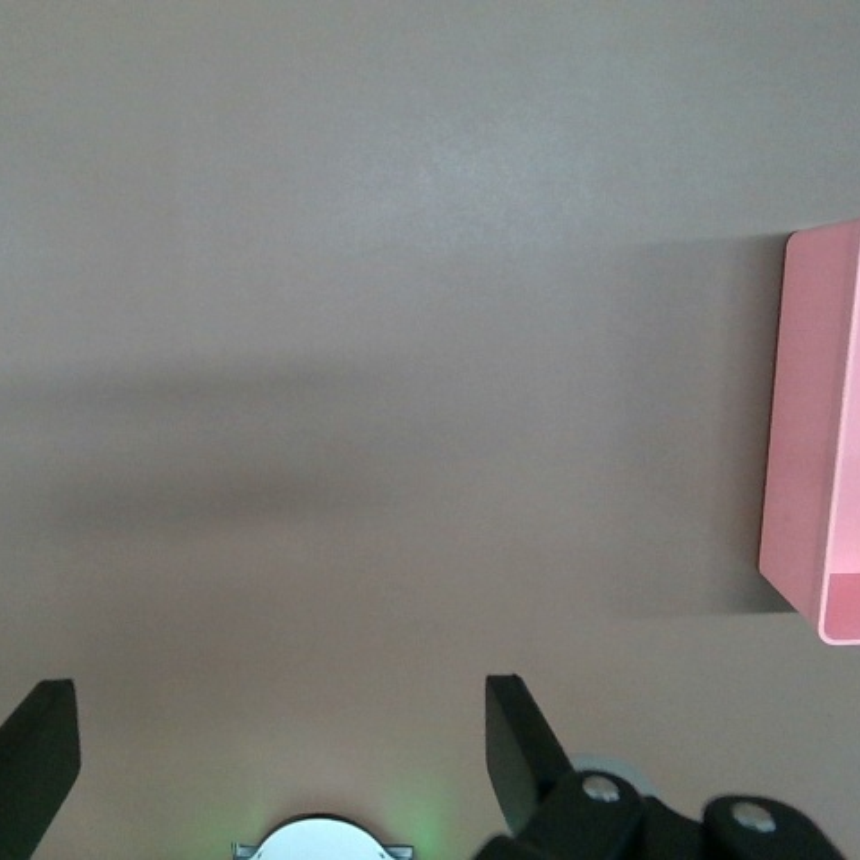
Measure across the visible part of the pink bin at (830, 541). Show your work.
True size ≈ 31.4 cm
Edge pixels: (829, 226), (829, 642)
Size in pixels = 642 - 226 = 416 px
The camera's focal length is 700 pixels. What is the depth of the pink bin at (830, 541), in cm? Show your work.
Depth = focal length × true size / size in pixels = 700 × 31.4 / 416 = 52.8 cm
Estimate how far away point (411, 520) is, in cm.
62.3
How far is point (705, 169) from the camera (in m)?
0.55
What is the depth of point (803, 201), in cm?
54.9
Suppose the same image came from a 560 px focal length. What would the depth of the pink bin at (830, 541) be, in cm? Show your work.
Depth = focal length × true size / size in pixels = 560 × 31.4 / 416 = 42.3 cm
